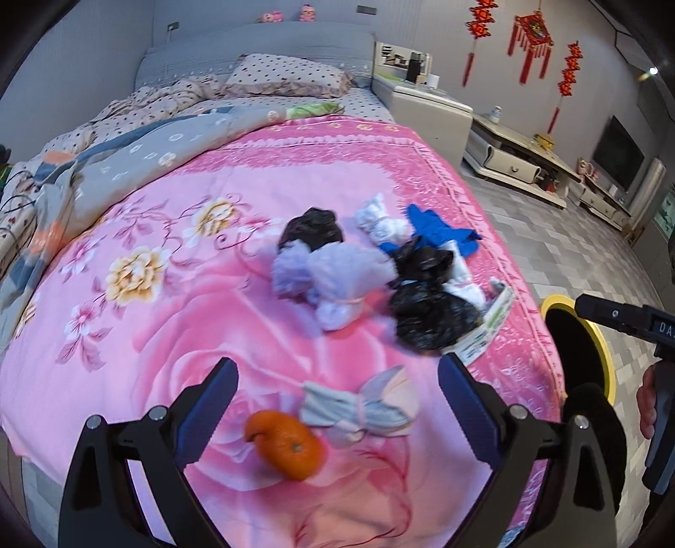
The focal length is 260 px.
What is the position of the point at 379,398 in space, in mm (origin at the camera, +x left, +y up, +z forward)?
(-28, -74, 161)

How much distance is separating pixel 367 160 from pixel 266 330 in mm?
427

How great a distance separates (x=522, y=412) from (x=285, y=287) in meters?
0.231

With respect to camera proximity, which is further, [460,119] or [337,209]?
[460,119]

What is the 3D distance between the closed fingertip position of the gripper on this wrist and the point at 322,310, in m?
0.089

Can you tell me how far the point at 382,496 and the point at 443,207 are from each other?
1.368 feet

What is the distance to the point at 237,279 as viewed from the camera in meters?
0.282

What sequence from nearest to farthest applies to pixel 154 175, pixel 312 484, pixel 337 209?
pixel 312 484
pixel 337 209
pixel 154 175

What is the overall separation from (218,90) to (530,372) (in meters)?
1.880

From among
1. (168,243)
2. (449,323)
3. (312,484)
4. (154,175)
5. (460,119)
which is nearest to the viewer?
(312,484)

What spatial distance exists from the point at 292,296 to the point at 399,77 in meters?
2.053

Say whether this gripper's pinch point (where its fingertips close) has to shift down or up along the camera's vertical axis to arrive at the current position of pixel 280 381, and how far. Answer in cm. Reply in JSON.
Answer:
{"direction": "down", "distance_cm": 4.3}

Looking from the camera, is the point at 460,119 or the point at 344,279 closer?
the point at 344,279

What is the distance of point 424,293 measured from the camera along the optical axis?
0.235m

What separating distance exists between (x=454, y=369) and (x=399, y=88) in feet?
4.444

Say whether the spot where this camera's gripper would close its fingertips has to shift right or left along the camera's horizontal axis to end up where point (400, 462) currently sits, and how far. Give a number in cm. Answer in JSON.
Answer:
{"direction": "right", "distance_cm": 4.8}

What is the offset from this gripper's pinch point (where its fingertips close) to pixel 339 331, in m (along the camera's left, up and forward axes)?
(-0.002, -0.006, 0.110)

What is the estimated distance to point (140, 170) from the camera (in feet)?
1.353

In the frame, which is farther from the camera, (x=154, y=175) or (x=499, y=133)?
(x=499, y=133)

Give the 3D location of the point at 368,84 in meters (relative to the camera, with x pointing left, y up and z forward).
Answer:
(-0.226, 1.497, 1.469)

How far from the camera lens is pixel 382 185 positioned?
43.5 cm

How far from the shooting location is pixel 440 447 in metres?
0.169

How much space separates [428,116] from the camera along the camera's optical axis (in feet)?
3.407

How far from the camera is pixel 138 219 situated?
34.3cm

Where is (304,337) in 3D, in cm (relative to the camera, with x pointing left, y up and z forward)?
(3.0, -4.6, 23.4)

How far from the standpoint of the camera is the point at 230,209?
36.9 cm

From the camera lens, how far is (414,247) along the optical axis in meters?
0.262
